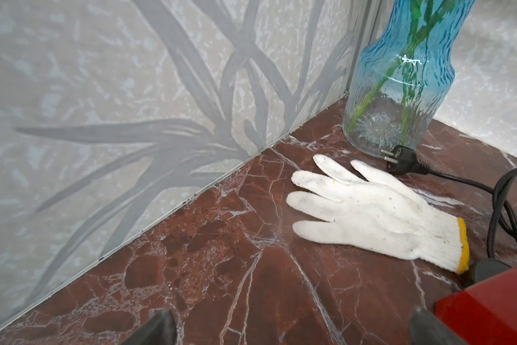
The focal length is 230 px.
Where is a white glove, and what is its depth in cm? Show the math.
Location: (378, 217)
Edge pixels: (294, 191), (465, 229)
Span in the image = sqrt((465 - 294)**2 + (229 - 191)**2) = 175 px
Physical span ~ 20.4 cm
Distance = focal length * physical span / span in the image = 230 * 20.4 / 175 = 26.8 cm
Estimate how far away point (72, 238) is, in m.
0.244
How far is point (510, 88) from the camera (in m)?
0.375
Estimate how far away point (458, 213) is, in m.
0.301
